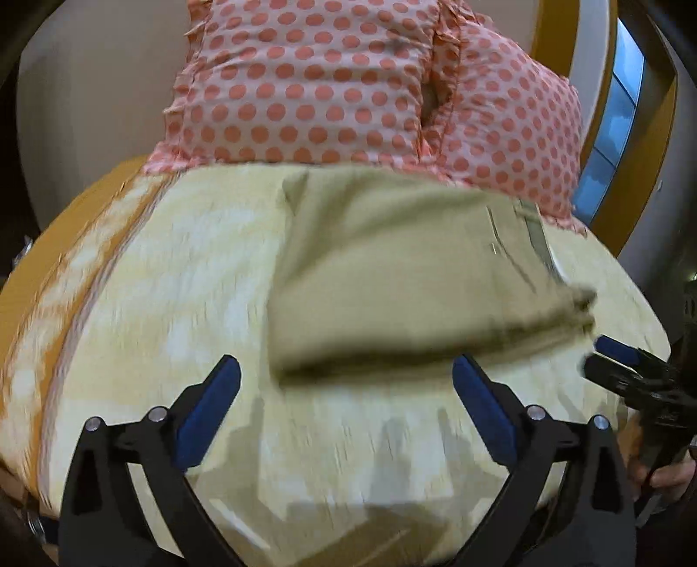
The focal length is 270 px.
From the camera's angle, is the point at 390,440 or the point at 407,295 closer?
the point at 390,440

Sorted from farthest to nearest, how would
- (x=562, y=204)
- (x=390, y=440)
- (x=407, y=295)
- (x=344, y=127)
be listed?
1. (x=562, y=204)
2. (x=344, y=127)
3. (x=407, y=295)
4. (x=390, y=440)

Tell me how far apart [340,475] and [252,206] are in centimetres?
26.6

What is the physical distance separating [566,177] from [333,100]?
1.733ft

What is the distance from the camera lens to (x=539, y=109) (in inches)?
13.78

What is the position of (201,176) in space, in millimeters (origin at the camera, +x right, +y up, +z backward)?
(-213, 160, -326)

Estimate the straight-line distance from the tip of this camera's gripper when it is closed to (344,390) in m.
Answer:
0.03

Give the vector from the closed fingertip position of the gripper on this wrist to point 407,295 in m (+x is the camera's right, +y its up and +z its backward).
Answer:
(0.037, 0.029, -0.031)

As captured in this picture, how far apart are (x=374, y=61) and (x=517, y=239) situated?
1.153ft

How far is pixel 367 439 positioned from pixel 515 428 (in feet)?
0.28

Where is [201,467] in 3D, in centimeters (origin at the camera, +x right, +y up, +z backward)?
(-7.4, -9.1, -9.7)

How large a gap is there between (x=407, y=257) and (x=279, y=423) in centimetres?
16.0

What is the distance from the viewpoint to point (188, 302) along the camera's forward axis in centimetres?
16.8

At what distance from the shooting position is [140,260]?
0.19 m

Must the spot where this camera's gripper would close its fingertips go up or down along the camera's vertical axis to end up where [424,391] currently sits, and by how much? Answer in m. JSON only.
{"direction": "down", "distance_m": 0.031}

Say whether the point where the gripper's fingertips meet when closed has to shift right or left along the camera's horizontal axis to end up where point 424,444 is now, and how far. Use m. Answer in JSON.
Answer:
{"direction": "right", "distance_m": 0.044}

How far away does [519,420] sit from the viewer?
63 millimetres

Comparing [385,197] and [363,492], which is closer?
[363,492]

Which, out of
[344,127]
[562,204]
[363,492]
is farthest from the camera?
[562,204]

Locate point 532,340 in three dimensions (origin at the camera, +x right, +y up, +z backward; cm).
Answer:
(16.2, -4.8, -19.1)

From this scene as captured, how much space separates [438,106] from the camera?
1.520 ft

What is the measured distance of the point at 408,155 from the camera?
0.42 metres

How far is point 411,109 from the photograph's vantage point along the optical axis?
0.39 metres

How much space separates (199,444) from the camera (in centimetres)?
6.8

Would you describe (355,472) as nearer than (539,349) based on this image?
Yes

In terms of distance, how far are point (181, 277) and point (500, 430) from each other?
0.22m

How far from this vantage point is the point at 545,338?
0.20 meters
